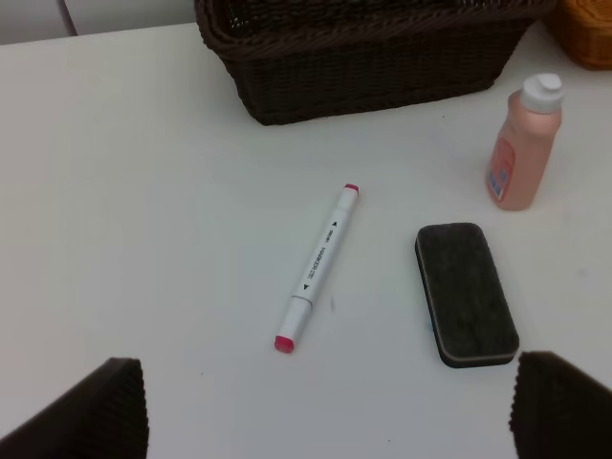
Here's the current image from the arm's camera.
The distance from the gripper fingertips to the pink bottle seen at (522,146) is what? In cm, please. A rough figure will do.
approx. 36 centimetres

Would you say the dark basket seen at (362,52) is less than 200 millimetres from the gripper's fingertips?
nope

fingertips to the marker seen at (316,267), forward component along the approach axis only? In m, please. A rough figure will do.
approx. 0.30 metres

